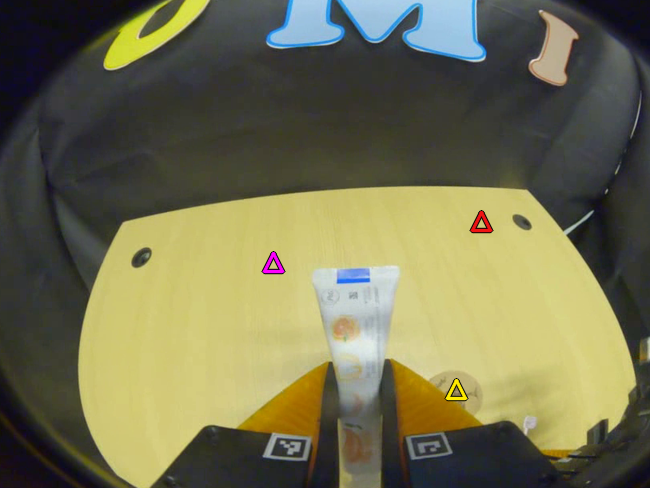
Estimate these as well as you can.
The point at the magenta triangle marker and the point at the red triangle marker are 20 inches apart.
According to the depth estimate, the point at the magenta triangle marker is 19 inches from the camera.
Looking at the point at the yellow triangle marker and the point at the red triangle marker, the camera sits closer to the point at the yellow triangle marker.
